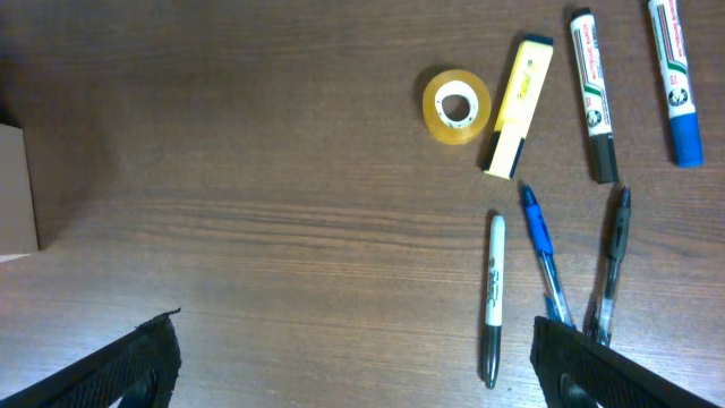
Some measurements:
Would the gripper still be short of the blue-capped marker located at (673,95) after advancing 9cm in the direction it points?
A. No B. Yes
B. Yes
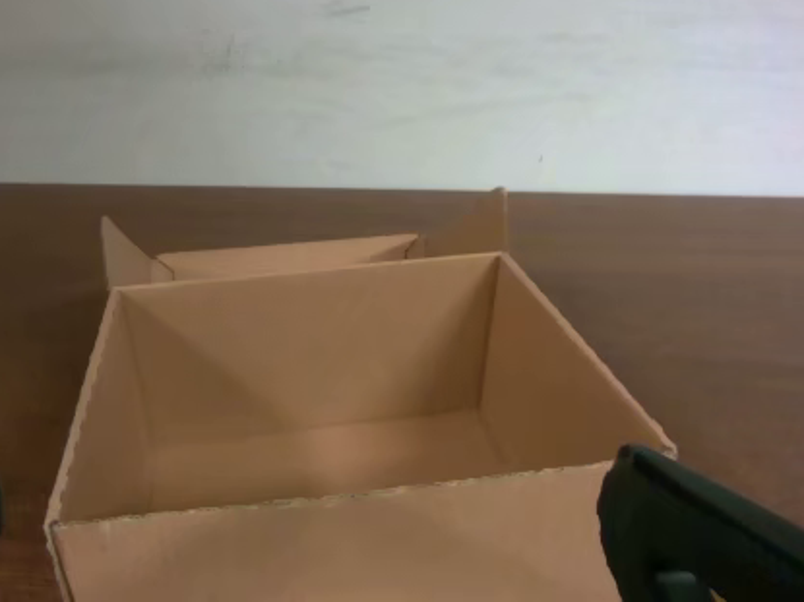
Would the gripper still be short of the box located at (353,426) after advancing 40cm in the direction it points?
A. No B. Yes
A. No
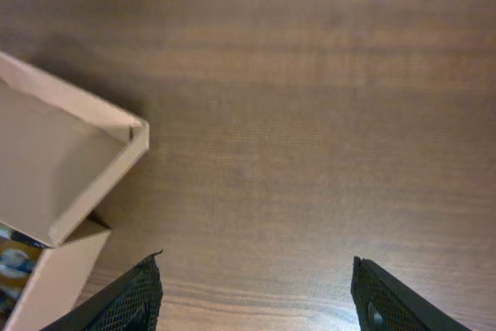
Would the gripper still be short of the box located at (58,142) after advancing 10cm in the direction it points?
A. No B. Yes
B. Yes
